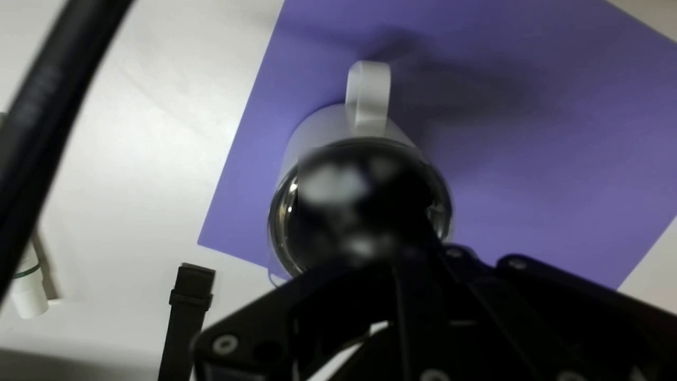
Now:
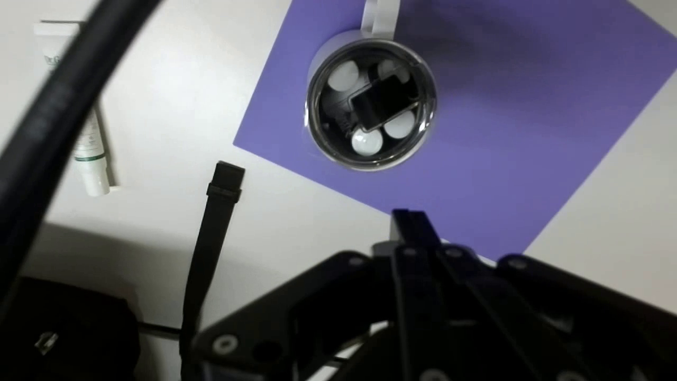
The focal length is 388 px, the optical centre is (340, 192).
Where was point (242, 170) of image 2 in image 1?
[212, 272]
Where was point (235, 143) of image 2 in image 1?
[199, 242]
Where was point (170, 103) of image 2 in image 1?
[115, 201]
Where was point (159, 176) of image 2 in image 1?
[109, 285]
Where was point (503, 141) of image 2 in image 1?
[535, 221]
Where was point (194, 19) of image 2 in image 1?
[138, 101]
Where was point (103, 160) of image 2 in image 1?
[38, 272]
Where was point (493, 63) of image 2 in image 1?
[517, 132]
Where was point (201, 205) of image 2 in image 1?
[164, 316]
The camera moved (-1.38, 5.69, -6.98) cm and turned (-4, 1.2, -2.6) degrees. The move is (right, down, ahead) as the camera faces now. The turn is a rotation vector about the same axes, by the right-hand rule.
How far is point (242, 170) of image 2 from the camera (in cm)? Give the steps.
Match in image 1: (212, 272)
Lens distortion: small
Corrected for the turn = (212, 272) rotated by (4, -1.2, 2.6) degrees = (202, 239)
Parallax in y = 239 - 170 = 69 px
Pixels from centre = 239 - 192 = 47 px
Depth = (focal length * move down - pixels from centre * move ahead) / parallax = (388 * 5.69 - 47 * (-6.98)) / 69 = (2207.72 - (-328.06)) / 69 = 2535.78 / 69 = 36.8 cm
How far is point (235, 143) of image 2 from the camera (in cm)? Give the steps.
Match in image 1: (199, 242)
Lens distortion: small
Corrected for the turn = (199, 242) rotated by (4, -1.2, 2.6) degrees = (189, 208)
Parallax in y = 208 - 143 = 65 px
Pixels from centre = 208 - 192 = 16 px
Depth = (focal length * move down - pixels from centre * move ahead) / parallax = (388 * 5.69 - 16 * (-6.98)) / 65 = (2207.72 - (-111.68)) / 65 = 2319.4 / 65 = 35.7 cm
